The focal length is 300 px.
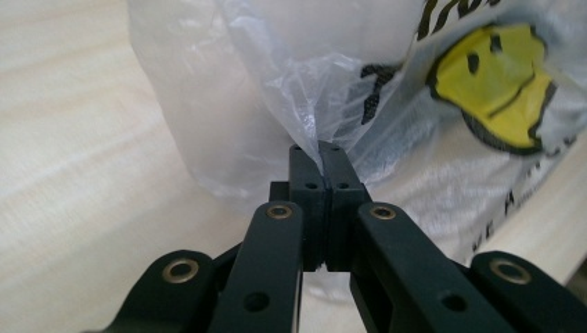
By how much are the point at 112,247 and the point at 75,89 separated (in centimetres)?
9.1

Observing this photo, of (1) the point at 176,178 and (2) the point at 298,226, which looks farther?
(1) the point at 176,178

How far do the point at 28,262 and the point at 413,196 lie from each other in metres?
0.205

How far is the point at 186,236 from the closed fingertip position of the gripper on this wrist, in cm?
8.7

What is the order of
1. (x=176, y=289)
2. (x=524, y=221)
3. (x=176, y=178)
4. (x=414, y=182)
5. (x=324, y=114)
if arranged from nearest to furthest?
(x=176, y=289)
(x=324, y=114)
(x=176, y=178)
(x=414, y=182)
(x=524, y=221)

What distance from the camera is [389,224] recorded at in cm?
7.1

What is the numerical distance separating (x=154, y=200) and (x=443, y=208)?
170 millimetres

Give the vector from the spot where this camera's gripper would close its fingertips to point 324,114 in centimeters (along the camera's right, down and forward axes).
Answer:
(0.4, -2.6, 2.5)

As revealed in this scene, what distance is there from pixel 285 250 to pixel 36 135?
16.4cm

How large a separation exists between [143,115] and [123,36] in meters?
0.055

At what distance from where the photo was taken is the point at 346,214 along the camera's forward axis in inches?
3.27

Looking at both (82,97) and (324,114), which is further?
(82,97)

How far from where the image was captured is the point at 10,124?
0.153 meters

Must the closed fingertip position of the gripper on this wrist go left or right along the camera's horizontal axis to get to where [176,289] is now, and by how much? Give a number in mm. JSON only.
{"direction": "left", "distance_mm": 32}

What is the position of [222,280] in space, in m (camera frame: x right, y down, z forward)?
(-0.016, 0.025, 0.067)

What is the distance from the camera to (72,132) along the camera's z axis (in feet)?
0.522

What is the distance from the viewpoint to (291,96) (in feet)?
0.411

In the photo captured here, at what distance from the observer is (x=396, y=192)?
7.43 inches

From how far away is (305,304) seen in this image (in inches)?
6.34

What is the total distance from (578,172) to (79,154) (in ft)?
1.188

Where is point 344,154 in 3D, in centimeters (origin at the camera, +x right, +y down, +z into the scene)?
(1.8, -0.4, 10.5)

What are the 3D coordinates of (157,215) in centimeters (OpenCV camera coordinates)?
(-7.1, 2.6, 15.7)

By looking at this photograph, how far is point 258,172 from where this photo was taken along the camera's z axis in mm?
172

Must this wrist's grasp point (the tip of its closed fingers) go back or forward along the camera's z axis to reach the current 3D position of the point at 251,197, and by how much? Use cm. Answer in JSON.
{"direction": "forward", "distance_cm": 6.0}

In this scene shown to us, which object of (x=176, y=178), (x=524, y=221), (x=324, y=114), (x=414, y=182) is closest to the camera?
(x=324, y=114)

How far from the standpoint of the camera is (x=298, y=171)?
0.093m

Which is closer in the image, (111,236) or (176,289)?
(176,289)
